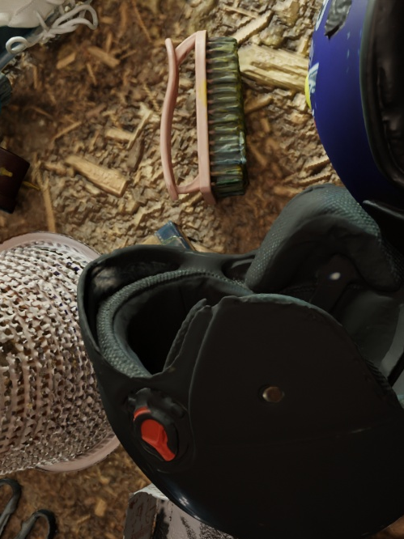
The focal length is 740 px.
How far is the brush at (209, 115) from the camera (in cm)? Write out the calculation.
Opposite edges: (202, 30), (208, 200)
Real size parallel to the image plane: about 14.4 cm
Size in the image = sqrt((208 - 202)^2 + (200 - 30)^2) = 170 px
Depth = focal length * real size / size in the image = 740 * 14.4 / 170 = 62.7 cm
